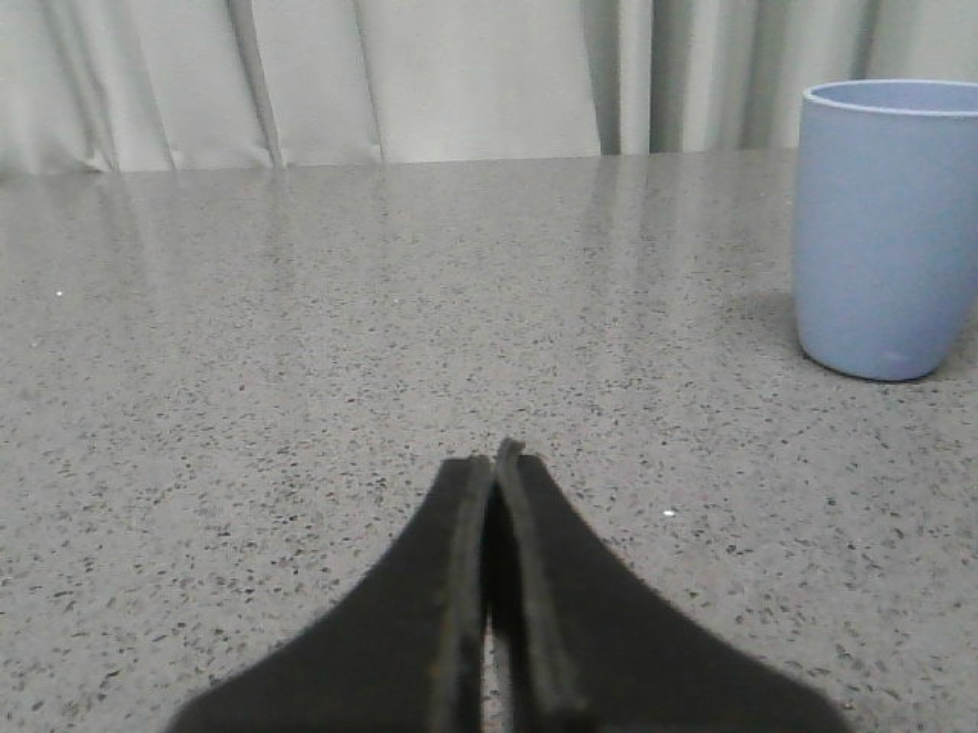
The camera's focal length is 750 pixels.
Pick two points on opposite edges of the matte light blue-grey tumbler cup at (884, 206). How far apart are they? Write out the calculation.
True size ≈ 12.0 cm
Edges: (884, 80), (884, 381)
Size in the image = 381 - 80 = 301 px
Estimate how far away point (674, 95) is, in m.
0.678
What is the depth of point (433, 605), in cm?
7.5
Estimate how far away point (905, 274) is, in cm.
26.9
